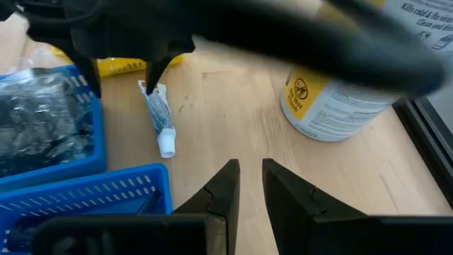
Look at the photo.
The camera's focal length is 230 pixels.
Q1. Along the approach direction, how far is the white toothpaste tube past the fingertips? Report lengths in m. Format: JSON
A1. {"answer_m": 0.171}

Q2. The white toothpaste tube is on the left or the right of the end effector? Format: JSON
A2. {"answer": "left"}

